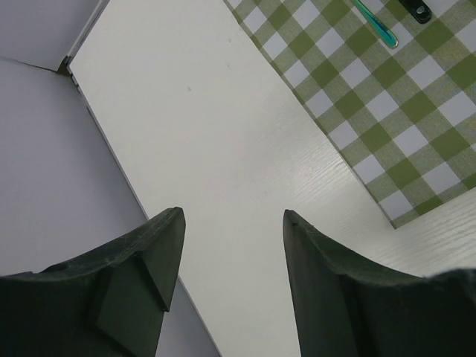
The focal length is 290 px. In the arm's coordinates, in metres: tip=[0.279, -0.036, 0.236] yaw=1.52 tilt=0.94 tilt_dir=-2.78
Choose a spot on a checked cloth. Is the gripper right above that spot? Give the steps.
Checked cloth: pixel (396, 109)
Where the gripper would land: (330, 185)
Error right in the picture ≈ 0.067 m
Error up in the picture ≈ 0.085 m
Picture right, in the arm's axes = (cos(yaw), sin(yaw)) = (cos(1.52), sin(1.52)) = (0.051, 0.999)
Picture up, in the arm's axes = (-sin(yaw), cos(yaw)) = (-0.999, 0.051)
Move = error right * picture right + error up * picture up = 0.067 * (0.051, 0.999) + 0.085 * (-0.999, 0.051) = (-0.081, 0.071) m
Goal = tip + move = (0.279, -0.036) + (-0.081, 0.071) = (0.198, 0.035) m
Length of the move = sqrt((-0.081)^2 + 0.071^2) = 0.108 m
Lined up (within 0.02 m)? 0.108 >= 0.02, so no
